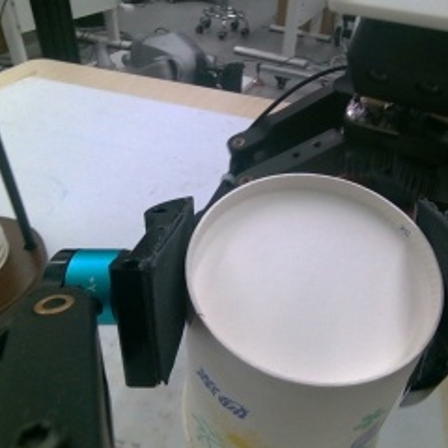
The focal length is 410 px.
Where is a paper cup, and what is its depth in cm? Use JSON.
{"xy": [314, 284], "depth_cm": 8.8}
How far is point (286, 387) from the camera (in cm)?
7.3
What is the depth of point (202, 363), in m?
0.09
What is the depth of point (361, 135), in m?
0.16
